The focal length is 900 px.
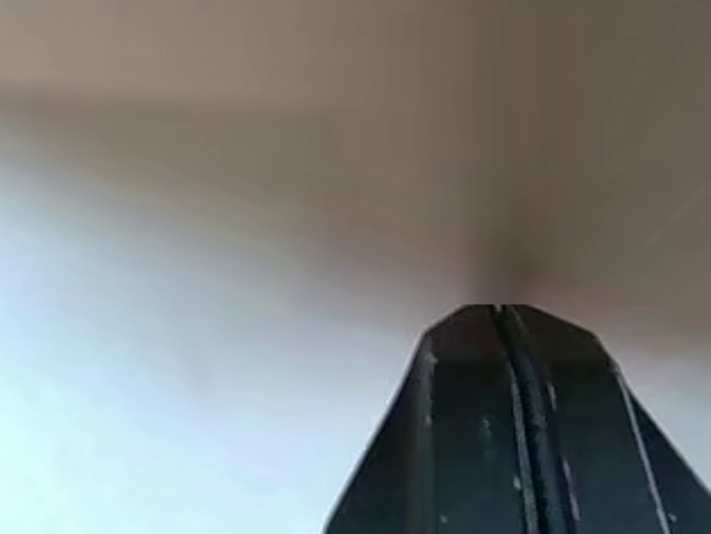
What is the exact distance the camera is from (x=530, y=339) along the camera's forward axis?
0.254ft

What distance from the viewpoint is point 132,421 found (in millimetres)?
111

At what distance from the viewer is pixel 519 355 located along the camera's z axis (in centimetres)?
7.5

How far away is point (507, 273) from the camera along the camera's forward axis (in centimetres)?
9.5

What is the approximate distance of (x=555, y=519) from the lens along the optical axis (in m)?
0.06

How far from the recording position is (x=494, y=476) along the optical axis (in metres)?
0.06

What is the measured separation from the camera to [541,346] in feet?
0.25

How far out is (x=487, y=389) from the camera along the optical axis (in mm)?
71
